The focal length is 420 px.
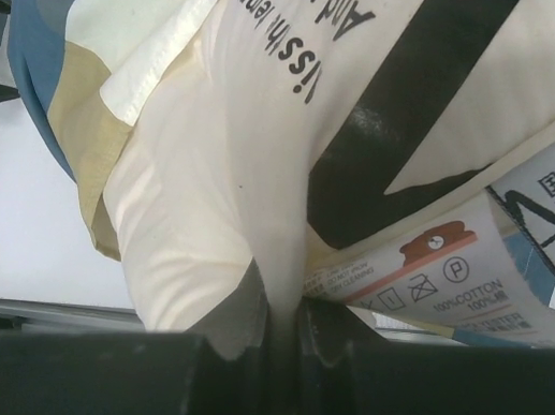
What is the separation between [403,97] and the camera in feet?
0.36

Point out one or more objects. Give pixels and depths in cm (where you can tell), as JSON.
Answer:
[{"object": "care label", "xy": [446, 273], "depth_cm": 11.1}, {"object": "pillow", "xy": [209, 177]}]

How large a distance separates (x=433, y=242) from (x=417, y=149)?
25mm

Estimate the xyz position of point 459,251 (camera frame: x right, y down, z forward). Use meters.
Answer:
(0.048, 0.012, 0.109)

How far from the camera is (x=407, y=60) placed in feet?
0.36

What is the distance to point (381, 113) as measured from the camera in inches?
4.43

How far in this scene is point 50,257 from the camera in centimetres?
49.3

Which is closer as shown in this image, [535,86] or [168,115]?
[535,86]

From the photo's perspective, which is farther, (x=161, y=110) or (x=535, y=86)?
(x=161, y=110)

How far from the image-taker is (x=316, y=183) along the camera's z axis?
0.12 metres

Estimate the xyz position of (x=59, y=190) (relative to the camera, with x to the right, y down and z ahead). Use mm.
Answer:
(-249, -20, 481)

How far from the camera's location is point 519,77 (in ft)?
0.34

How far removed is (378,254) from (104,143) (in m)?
0.21

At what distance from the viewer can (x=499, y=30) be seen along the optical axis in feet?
0.34

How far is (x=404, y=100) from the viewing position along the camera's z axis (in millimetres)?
111

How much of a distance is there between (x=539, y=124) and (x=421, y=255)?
45 mm

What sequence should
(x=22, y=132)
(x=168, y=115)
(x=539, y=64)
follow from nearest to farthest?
(x=539, y=64) → (x=168, y=115) → (x=22, y=132)

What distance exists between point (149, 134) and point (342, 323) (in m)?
0.18
